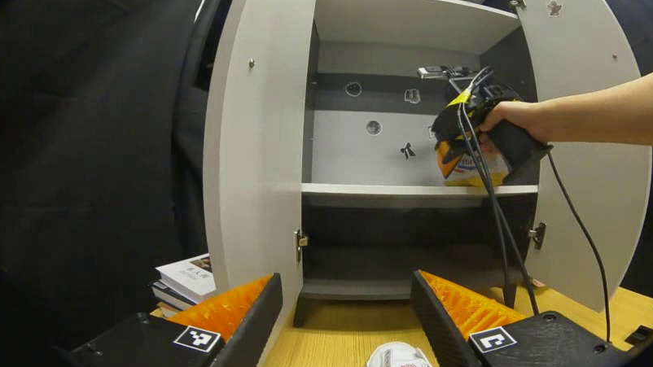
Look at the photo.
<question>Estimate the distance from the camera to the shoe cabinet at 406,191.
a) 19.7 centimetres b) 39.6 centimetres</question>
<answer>b</answer>
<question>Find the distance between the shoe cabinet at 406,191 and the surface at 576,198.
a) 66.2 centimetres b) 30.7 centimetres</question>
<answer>b</answer>
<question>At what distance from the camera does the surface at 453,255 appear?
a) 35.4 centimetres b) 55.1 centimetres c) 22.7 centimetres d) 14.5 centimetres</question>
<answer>b</answer>
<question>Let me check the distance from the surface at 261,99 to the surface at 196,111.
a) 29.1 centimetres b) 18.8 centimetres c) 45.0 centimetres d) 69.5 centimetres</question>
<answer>d</answer>
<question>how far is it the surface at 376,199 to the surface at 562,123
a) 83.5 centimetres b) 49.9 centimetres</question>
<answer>b</answer>
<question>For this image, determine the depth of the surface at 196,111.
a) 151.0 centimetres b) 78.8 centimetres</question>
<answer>b</answer>
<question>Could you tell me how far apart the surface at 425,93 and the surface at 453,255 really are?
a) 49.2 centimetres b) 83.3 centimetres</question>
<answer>a</answer>
